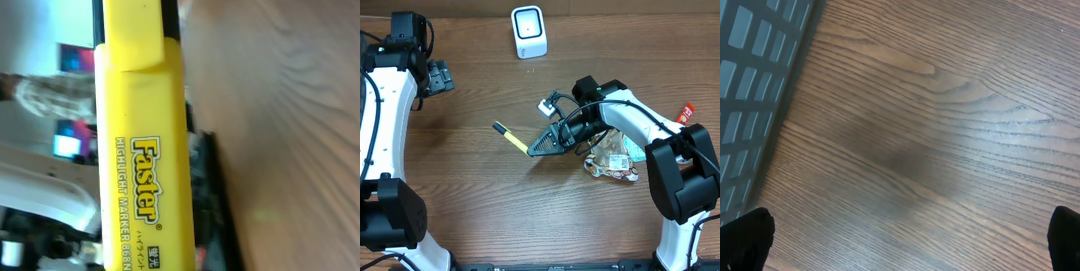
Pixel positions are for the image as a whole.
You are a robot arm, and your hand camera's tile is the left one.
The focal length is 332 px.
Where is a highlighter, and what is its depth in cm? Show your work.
Position in the image: (138, 187)
Endpoints: (99, 166), (187, 160)
Apparent size = sqrt((187 - 99)^2 + (166 - 160)^2) = 88 px
Real size: about 2.3 cm
Depth = focal length * real size / apparent size = 332 * 2.3 / 88 = 8.7 cm
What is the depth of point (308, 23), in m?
0.314
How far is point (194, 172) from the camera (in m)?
0.491
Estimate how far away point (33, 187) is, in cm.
32.2
